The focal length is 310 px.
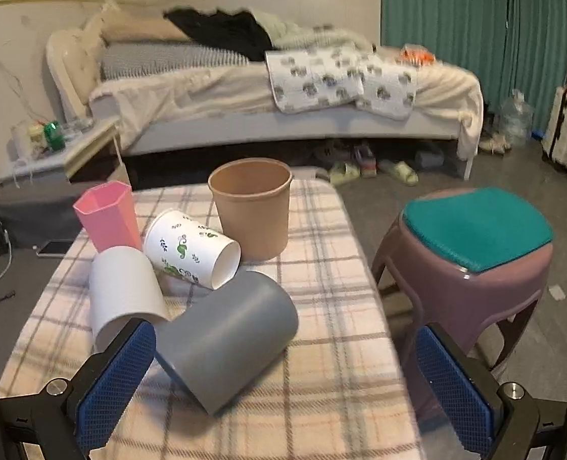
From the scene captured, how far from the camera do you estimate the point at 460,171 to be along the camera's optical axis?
154.5 cm

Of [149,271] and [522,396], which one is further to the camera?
[149,271]

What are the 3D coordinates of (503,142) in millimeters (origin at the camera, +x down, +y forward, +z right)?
(-687, 1915, 1703)

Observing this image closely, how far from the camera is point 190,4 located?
2079 millimetres

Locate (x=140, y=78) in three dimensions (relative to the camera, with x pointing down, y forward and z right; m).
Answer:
(-0.729, 1.255, -0.688)

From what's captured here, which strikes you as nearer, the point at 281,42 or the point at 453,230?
the point at 453,230

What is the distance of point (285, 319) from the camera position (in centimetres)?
22.1

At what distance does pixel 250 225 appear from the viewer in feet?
1.027

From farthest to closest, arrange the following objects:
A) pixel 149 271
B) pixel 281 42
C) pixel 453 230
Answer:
pixel 281 42
pixel 453 230
pixel 149 271

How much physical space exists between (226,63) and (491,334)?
4.940ft

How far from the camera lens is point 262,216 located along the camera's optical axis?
1.011ft

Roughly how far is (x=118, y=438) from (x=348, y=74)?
4.556 ft

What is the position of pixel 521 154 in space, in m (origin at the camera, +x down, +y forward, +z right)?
(-0.615, 1.922, 1.914)

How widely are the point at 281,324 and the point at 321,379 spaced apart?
2.30 inches

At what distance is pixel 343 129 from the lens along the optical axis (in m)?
1.350

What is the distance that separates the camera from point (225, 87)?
124.4 cm

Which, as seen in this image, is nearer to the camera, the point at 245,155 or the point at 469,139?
the point at 469,139

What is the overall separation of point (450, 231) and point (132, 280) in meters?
0.435

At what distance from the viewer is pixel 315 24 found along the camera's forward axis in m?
2.277

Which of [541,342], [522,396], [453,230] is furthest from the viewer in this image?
[541,342]

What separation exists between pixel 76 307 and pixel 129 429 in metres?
0.165

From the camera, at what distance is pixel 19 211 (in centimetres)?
64.8

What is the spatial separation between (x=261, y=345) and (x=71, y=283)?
26.9cm
